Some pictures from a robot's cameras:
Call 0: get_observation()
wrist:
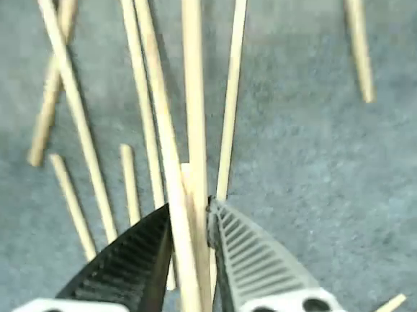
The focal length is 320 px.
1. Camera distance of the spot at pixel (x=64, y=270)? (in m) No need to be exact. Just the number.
0.19
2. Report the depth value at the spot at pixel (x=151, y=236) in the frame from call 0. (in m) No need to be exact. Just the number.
0.11
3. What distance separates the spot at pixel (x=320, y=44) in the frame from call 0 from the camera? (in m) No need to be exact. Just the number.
0.15
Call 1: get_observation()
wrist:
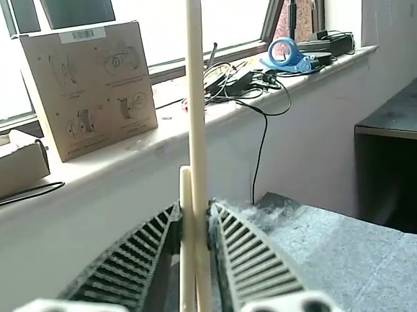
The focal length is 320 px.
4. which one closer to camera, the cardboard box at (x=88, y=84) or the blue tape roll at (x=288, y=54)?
cardboard box
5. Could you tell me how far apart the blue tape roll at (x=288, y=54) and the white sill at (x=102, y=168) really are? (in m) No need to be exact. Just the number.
0.63
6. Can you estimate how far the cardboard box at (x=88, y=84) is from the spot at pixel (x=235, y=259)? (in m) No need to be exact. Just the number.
0.47
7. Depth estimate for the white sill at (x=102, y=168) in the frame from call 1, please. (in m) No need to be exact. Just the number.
0.47
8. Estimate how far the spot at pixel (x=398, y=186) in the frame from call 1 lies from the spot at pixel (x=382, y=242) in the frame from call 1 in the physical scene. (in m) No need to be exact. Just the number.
1.25
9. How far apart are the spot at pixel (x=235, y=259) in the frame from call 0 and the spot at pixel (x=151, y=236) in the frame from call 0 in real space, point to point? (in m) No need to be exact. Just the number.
0.03
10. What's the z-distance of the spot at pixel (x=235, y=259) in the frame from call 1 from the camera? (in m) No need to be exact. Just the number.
0.10
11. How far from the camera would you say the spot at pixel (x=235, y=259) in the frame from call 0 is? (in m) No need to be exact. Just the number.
0.10
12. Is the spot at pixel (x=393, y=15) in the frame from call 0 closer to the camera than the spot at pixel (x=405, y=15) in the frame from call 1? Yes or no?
yes
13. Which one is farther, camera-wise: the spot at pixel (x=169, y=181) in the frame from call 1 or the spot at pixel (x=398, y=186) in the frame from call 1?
spot at pixel (x=398, y=186) in the frame from call 1
